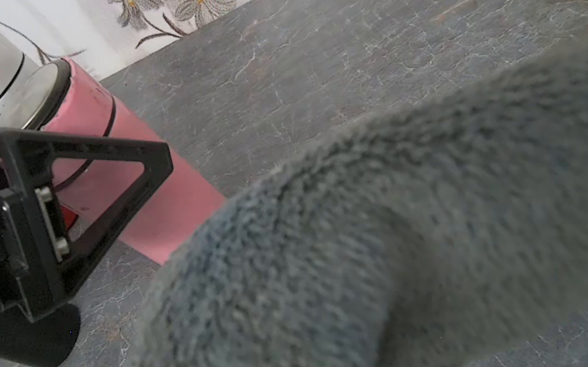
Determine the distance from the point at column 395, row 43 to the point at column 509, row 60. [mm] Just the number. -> 101
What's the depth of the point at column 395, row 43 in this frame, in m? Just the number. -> 0.422
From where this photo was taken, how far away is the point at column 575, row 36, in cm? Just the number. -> 34.6
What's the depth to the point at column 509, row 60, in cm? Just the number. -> 35.9
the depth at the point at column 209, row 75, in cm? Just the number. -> 54.4
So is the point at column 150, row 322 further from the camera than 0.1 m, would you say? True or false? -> False.
